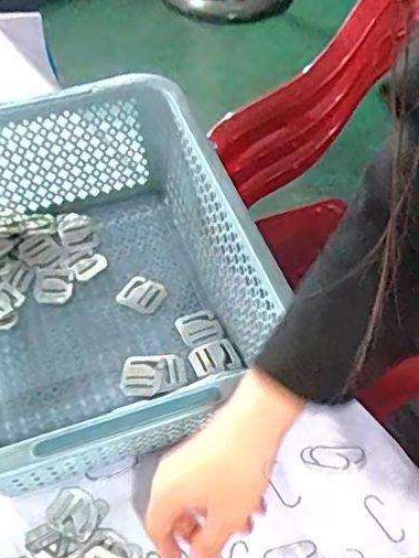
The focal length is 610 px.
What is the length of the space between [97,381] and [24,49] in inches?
27.16

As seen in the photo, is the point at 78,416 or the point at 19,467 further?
the point at 78,416

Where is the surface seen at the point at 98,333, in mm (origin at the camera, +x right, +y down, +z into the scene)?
(-107, 55, 605)

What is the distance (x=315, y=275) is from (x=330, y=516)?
227mm

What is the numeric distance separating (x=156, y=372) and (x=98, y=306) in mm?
109

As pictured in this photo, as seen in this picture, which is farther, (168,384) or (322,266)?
(168,384)

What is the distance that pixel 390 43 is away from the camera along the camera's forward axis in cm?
91.7

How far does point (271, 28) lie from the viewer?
2.395 m

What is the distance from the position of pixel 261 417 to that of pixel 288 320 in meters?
0.062

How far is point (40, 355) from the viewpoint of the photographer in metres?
0.590

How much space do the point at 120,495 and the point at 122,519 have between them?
2.2cm

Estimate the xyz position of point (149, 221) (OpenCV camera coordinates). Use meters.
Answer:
(-0.065, -0.060, 0.702)

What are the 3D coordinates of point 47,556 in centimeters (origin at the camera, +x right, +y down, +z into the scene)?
(-12.4, 21.2, 45.1)

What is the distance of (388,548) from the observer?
1.488 ft

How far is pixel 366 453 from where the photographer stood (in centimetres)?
50.4

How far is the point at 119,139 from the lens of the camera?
695 millimetres

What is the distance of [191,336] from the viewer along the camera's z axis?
1.936ft

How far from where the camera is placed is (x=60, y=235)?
681 millimetres

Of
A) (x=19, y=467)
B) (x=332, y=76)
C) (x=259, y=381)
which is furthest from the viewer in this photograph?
(x=332, y=76)

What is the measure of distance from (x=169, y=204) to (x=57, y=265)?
14.2cm

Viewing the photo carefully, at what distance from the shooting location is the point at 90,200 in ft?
2.346

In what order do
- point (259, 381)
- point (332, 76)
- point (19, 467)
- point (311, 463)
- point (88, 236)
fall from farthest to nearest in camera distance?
point (332, 76) → point (88, 236) → point (311, 463) → point (19, 467) → point (259, 381)

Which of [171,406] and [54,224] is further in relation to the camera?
[54,224]
